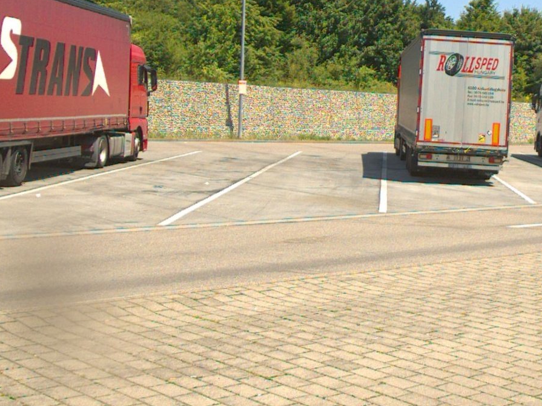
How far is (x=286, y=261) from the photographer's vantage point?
36.5 ft

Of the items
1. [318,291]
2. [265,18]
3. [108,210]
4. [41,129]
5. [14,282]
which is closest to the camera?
[318,291]

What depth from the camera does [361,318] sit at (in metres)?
7.41

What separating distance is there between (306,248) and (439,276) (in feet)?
11.1

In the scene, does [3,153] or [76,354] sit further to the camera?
[3,153]

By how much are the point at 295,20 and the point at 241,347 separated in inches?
1965

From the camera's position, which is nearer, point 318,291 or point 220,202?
point 318,291

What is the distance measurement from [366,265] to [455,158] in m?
16.3

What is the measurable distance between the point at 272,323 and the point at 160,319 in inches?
32.5

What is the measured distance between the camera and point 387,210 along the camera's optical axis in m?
19.3

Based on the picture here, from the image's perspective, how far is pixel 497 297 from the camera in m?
8.29

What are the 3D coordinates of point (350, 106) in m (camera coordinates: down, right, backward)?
(-5.09, 4.38, -53.98)

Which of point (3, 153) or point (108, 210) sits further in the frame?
point (3, 153)

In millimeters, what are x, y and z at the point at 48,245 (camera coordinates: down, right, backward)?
(508, -2809, -13078)

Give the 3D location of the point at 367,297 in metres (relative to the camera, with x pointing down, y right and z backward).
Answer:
(0.75, 0.80, -8.14)

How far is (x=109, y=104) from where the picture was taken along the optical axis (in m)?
26.8

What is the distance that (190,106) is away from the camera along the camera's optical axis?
47375mm

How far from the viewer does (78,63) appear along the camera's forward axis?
24225mm

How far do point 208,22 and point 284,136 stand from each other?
285 inches

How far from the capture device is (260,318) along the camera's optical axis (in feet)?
24.1

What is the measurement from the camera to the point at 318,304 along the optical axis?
7.91 m

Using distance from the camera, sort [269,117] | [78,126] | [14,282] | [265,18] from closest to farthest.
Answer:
1. [14,282]
2. [78,126]
3. [269,117]
4. [265,18]

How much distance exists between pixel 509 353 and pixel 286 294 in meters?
2.46
